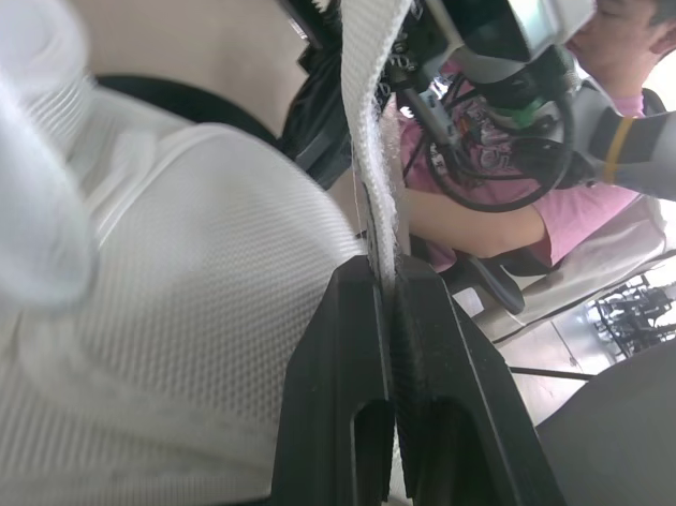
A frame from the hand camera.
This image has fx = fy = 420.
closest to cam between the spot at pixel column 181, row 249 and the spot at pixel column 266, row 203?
The spot at pixel column 181, row 249.
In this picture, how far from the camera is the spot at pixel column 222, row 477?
7.3 centimeters.
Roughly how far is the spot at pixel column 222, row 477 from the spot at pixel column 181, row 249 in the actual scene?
4.6 centimeters.
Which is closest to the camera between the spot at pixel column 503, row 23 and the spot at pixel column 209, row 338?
The spot at pixel column 209, row 338.
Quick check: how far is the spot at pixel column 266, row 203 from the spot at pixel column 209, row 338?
4.4 centimeters.
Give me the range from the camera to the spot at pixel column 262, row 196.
11.4 centimeters.
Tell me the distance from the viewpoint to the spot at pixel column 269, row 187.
11.8 centimeters.
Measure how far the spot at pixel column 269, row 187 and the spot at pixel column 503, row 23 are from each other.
10.3 centimeters.
